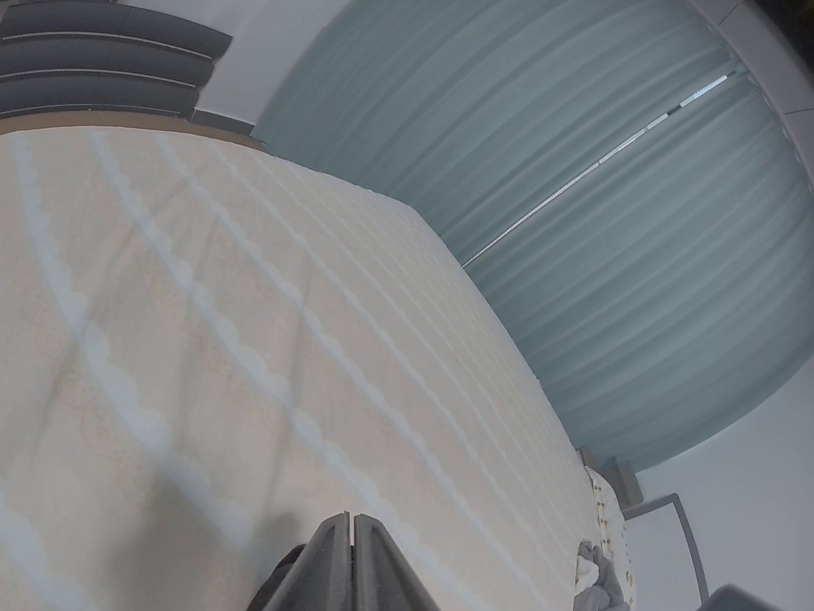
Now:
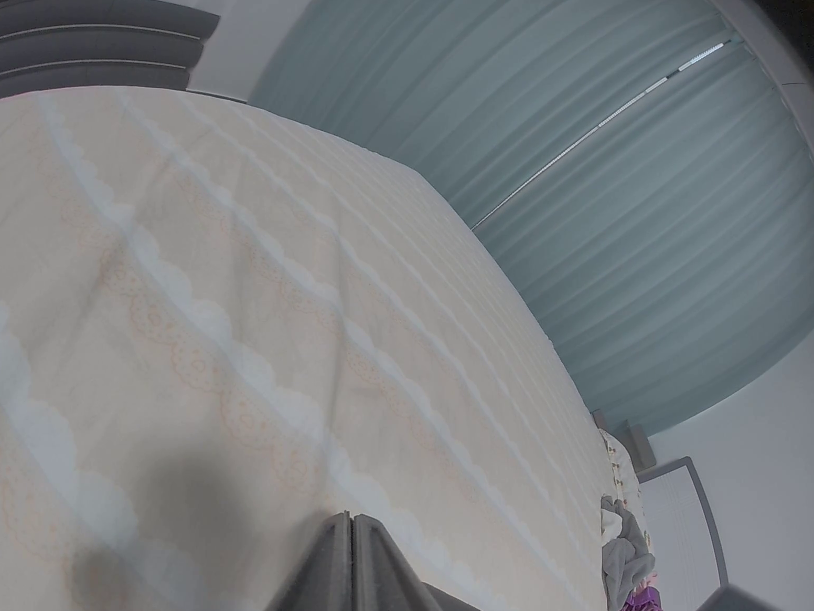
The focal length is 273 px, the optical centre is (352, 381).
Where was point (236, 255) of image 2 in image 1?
[185, 350]
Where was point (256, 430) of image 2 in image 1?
[191, 539]
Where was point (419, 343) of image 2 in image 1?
[378, 423]
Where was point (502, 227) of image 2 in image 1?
[496, 264]
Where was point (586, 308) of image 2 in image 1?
[578, 346]
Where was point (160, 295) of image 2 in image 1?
[108, 407]
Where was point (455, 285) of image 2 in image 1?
[433, 341]
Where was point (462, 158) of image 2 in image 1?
[459, 194]
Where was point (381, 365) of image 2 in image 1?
[327, 458]
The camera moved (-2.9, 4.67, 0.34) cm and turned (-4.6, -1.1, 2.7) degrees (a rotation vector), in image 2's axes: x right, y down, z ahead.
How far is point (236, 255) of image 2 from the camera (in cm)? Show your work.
Match in image 1: (185, 350)
Lens distortion: too large to triangulate
Depth by eye: about 14.0 cm
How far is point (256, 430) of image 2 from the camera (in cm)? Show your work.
Match in image 1: (191, 539)
Lens distortion: too large to triangulate
Depth by eye: about 10.5 cm
